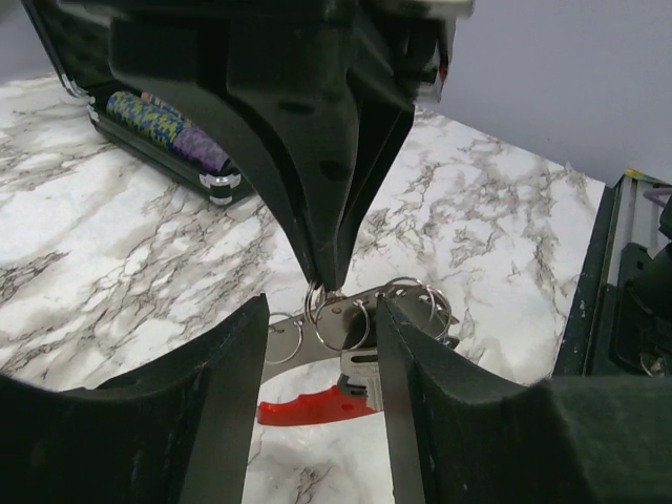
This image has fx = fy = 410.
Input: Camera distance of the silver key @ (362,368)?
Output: I'd estimate 179 mm.
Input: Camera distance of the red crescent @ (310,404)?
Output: I'd estimate 219 mm.
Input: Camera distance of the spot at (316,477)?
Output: I'd estimate 246 mm.
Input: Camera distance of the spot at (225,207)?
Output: I'd estimate 411 mm.
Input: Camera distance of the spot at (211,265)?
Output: I'd estimate 354 mm.
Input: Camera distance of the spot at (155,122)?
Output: I'd estimate 423 mm.
